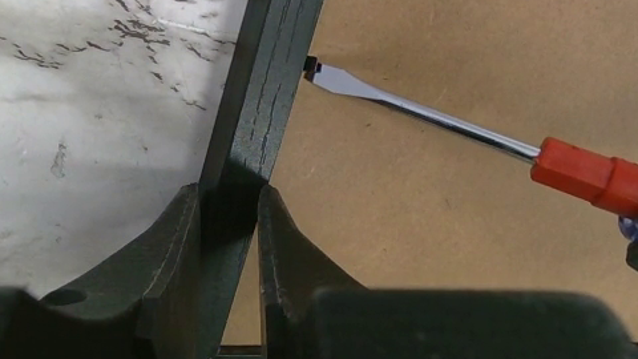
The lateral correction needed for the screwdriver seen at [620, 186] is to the right.
